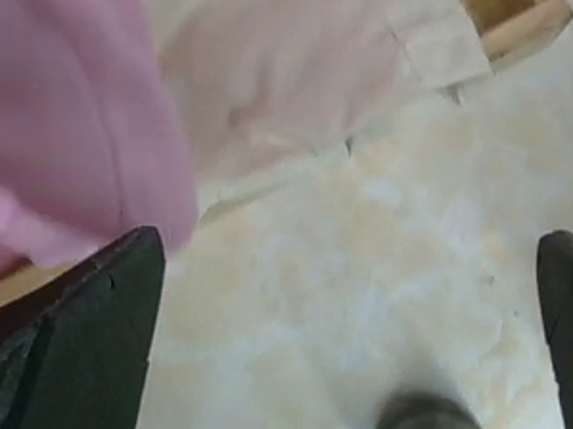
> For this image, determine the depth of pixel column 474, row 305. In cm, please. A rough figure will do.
42 centimetres from the camera.
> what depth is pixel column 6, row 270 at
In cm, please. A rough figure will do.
Somewhere near 41 centimetres.
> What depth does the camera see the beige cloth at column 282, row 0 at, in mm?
362 millimetres, roughly.
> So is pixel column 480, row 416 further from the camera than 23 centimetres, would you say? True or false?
true
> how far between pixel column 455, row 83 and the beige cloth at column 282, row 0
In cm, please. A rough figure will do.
Straight line: 10 centimetres.
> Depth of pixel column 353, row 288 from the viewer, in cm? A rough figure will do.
43 centimetres from the camera.
